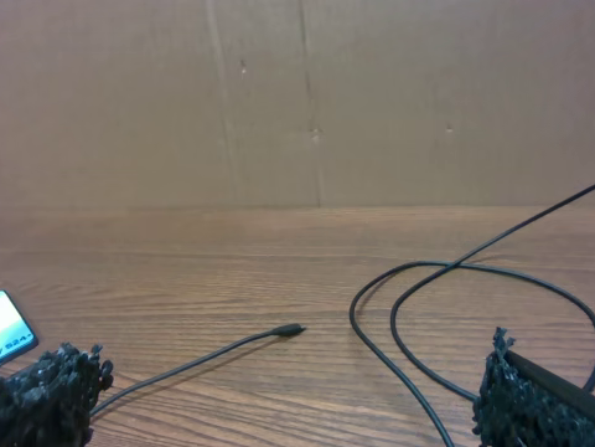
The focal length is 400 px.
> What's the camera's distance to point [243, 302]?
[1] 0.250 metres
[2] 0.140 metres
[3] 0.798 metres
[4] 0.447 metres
4
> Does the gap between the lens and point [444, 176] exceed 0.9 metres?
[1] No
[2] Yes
1
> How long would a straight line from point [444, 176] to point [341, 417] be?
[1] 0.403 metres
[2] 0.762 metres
1
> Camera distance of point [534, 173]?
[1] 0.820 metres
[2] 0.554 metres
2
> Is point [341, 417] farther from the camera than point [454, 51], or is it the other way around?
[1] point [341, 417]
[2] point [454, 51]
2
